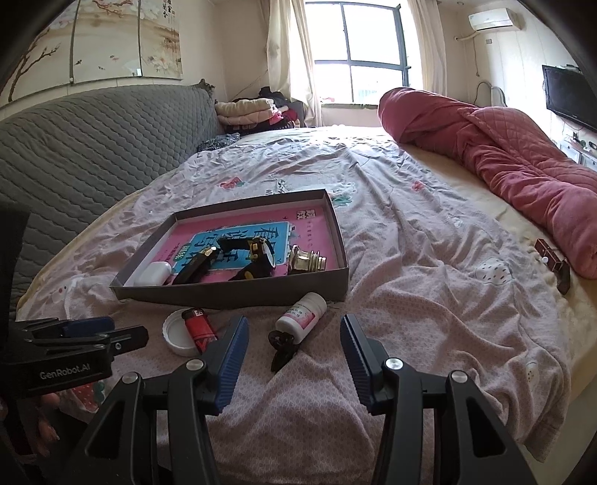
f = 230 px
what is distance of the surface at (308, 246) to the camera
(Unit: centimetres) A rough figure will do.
Approx. 30 centimeters
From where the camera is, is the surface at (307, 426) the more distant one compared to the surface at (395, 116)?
No
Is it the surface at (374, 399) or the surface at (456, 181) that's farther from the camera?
The surface at (456, 181)
